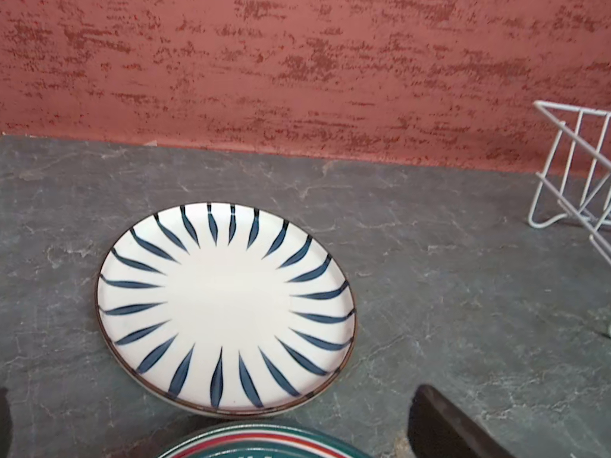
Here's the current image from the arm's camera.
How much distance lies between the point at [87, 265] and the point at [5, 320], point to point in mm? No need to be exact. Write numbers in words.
seventy-four millimetres
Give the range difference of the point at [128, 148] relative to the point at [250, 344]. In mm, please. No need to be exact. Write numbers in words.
one hundred seventy-seven millimetres
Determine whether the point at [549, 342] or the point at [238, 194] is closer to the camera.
the point at [549, 342]
